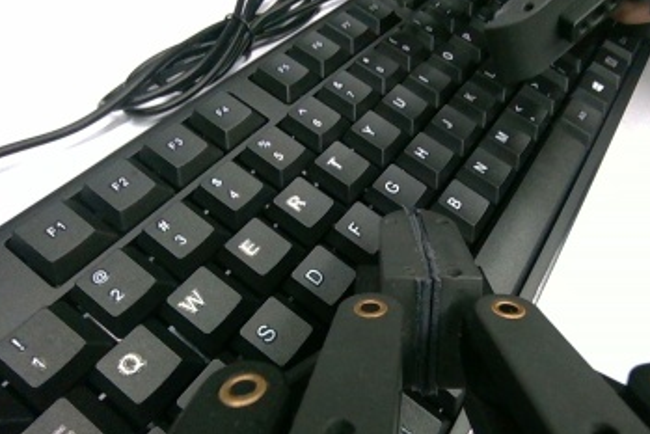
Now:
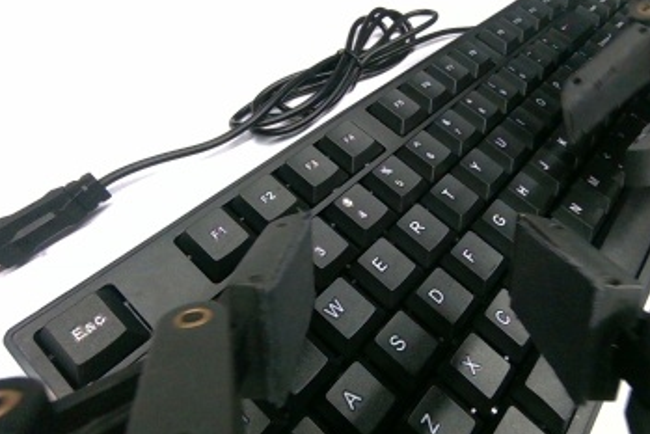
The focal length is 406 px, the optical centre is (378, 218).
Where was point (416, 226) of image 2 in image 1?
[295, 201]
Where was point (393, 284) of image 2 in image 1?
[264, 268]
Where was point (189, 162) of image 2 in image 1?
[50, 153]
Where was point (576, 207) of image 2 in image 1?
[481, 166]
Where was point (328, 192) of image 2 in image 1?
[198, 173]
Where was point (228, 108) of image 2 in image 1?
[100, 89]
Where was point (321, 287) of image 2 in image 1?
[181, 279]
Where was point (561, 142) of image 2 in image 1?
[469, 97]
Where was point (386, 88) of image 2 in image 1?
[272, 53]
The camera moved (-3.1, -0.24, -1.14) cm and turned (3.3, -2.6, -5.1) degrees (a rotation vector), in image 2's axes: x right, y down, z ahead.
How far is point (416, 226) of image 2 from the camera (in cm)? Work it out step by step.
In image 1: (295, 201)
Lens distortion: small
Without the rotation = (295, 201) rotated by (-3.3, 2.6, 5.1) degrees = (315, 218)
Parallax in x = 315 − 416 = -101 px
Pixels from centre = 315 − 378 = -63 px
Depth = (focal length × move right − pixels from centre × move ahead) ÷ parallax = (406 × (-3.1) − (-63) × (-1.14)) ÷ (-101) = (-1258.6 − 71.82) ÷ (-101) = -1330.42 ÷ (-101) = 13.2 cm
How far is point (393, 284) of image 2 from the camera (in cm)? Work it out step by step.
In image 1: (264, 268)
Lens distortion: small
Without the rotation = (264, 268) rotated by (-3.3, 2.6, 5.1) degrees = (278, 282)
Parallax in x = 278 − 393 = -115 px
Pixels from centre = 278 − 378 = -100 px
Depth = (focal length × move right − pixels from centre × move ahead) ÷ parallax = (406 × (-3.1) − (-100) × (-1.14)) ÷ (-115) = (-1258.6 − 114) ÷ (-115) = -1372.6 ÷ (-115) = 11.9 cm
